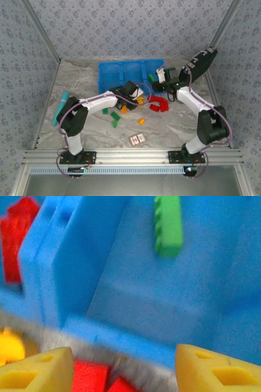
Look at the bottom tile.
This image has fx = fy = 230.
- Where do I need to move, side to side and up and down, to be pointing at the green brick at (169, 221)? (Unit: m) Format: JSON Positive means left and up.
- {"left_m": -0.045, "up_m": 0.023}
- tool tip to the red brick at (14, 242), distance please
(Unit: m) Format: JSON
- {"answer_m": 0.173}
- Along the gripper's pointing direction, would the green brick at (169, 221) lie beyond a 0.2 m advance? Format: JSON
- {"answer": false}
